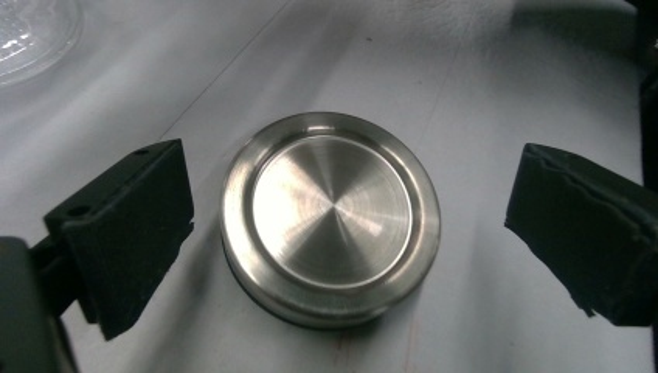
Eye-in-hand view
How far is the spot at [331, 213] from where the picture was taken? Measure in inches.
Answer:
4.3
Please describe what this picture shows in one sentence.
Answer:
A round, shiny metal object with a brushed top lies on a pale surface between two black gripper fingers, with part of a clear, transparent item visible in the upper left corner.
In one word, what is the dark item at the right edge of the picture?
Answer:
Gripper
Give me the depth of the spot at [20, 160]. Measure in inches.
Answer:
4.6
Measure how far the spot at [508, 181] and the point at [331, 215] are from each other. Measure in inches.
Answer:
3.6
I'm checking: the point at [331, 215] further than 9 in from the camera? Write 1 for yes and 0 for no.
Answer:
0
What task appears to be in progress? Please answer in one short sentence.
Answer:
The gripper appears to be positioned to grasp the round metal object.
